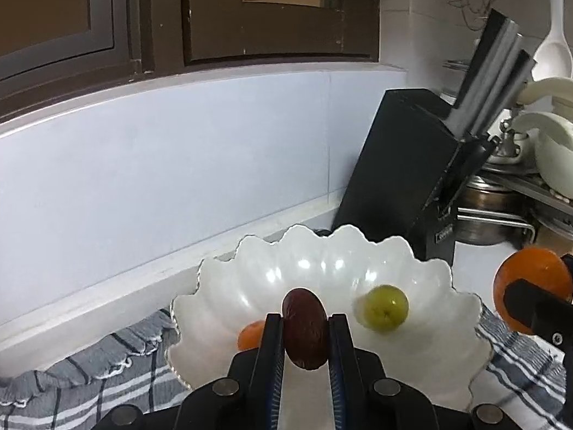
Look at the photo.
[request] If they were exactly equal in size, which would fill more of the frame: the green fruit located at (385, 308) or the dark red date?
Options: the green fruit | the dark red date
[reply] the dark red date
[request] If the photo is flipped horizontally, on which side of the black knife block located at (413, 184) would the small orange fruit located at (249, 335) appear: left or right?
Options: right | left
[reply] right
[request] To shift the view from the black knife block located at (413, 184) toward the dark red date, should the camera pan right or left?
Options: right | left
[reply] left
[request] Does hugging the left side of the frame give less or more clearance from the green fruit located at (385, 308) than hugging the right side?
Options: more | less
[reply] more
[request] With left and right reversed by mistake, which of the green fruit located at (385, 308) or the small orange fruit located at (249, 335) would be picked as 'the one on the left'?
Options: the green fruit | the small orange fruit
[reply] the green fruit
